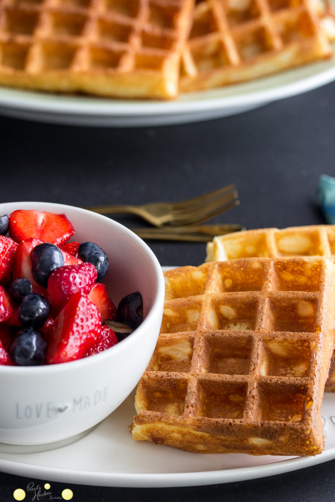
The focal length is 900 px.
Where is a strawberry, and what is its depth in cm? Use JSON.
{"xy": [74, 331], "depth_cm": 37.5}
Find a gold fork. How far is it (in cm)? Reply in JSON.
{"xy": [179, 208], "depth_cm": 56.6}
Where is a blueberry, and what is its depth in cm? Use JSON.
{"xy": [45, 262], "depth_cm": 39.5}
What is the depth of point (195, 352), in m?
0.42
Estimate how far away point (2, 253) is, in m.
0.40
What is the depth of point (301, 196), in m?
0.59
